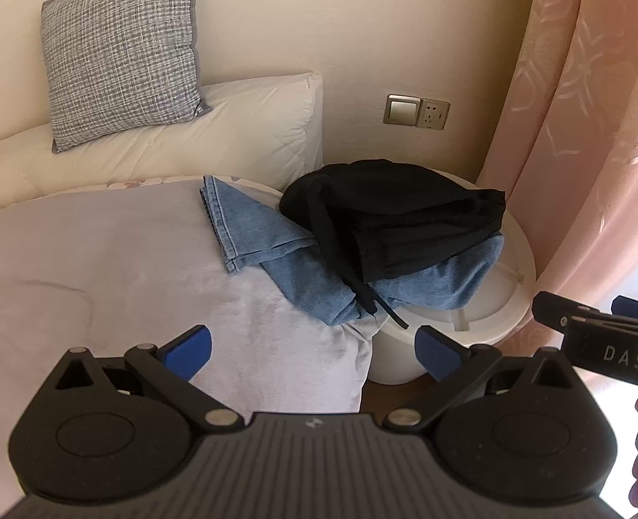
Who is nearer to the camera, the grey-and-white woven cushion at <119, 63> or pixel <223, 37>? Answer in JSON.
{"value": "grey-and-white woven cushion at <119, 63>"}

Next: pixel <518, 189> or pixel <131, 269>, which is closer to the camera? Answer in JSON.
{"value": "pixel <131, 269>"}

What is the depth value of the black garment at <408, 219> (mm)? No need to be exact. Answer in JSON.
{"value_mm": 435}

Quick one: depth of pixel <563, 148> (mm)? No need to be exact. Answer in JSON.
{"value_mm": 447}

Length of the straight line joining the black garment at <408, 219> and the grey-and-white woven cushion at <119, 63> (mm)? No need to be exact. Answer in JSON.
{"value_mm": 584}

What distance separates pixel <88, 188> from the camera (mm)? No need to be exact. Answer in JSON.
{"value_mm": 541}

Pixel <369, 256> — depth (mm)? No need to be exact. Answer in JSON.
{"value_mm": 440}

